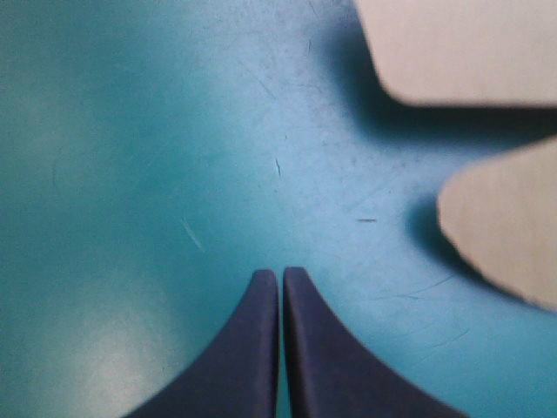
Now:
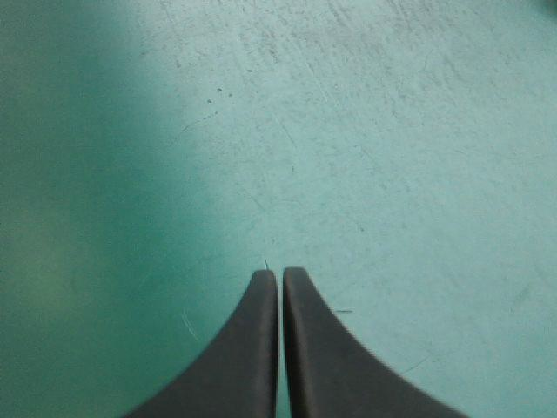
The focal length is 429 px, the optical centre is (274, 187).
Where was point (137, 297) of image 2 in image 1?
[131, 199]
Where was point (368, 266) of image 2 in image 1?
[396, 168]
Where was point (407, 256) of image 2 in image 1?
[443, 156]
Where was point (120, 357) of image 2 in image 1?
[118, 264]
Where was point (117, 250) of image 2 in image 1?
[104, 145]
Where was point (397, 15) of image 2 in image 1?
out of view
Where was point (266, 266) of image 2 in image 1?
[277, 167]
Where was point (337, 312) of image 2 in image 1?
[356, 219]
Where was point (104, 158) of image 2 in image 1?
[76, 27]
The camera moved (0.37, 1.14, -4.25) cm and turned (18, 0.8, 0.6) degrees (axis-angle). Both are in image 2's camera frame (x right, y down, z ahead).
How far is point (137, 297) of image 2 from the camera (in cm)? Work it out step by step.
Match in image 1: (131, 199)
Lens distortion: small
Without the rotation = (131, 199) rotated by (-18, -0.8, -0.6) degrees = (116, 342)
Disparity in y = 342 - 297 = 45 px
Pixels from centre = 342 - 187 = 155 px
Depth = (focal length * move down - pixels from centre * move ahead) / disparity = (429 * 1.14 - 155 * (-4.25)) / 45 = (489.06 - (-658.75)) / 45 = 1147.81 / 45 = 25.5 cm
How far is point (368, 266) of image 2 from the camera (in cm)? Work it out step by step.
Match in image 1: (396, 168)
Lens distortion: small
Without the rotation = (396, 168) rotated by (-18, -0.8, -0.6) degrees = (394, 304)
Disparity in y = 304 - 266 = 38 px
Pixels from centre = 304 - 187 = 117 px
Depth = (focal length * move down - pixels from centre * move ahead) / disparity = (429 * 1.14 - 117 * (-4.25)) / 38 = (489.06 - (-497.25)) / 38 = 986.31 / 38 = 26.0 cm
